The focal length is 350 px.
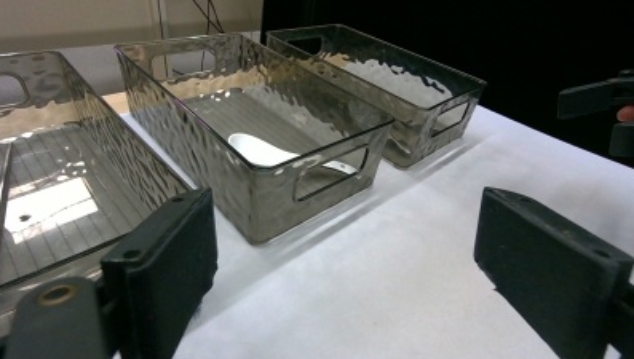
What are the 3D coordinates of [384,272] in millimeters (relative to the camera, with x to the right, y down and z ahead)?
(53, 73, 272)

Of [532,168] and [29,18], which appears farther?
[29,18]

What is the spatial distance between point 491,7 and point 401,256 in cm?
65.3

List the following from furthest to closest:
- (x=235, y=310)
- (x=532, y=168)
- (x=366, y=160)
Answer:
(x=532, y=168)
(x=366, y=160)
(x=235, y=310)

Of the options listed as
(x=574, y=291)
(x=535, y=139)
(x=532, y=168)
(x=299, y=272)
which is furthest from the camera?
(x=535, y=139)

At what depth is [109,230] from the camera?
0.857 feet

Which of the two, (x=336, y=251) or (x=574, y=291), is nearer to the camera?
(x=574, y=291)

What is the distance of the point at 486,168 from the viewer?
41.8 centimetres

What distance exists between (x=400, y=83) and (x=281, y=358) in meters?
0.43

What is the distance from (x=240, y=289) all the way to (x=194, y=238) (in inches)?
6.80

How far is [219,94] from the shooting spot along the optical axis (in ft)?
1.54

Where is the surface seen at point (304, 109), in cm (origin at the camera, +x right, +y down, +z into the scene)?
(-1.5, -8.2, 40.7)

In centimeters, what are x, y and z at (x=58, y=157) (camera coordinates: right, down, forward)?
(-23.9, -2.1, 32.0)

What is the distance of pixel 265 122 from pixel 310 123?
0.06m

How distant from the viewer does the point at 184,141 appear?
0.30m

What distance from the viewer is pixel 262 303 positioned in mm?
235

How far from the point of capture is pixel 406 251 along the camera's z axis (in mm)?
293

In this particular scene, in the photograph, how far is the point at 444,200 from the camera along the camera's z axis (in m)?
0.36

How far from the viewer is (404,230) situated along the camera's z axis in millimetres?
313

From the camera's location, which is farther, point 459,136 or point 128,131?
point 459,136

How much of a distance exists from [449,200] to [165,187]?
0.889 feet

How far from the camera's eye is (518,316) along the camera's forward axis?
25.5 cm

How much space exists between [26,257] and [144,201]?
0.08 metres
